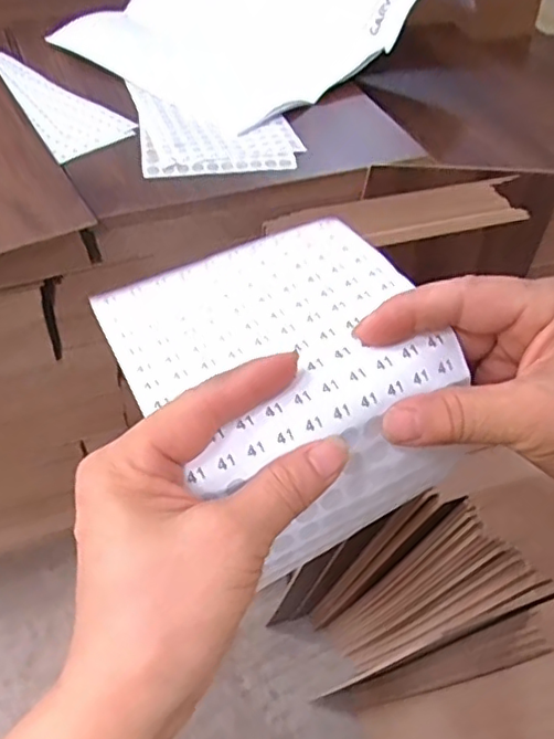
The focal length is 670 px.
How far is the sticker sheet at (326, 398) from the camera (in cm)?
29.4
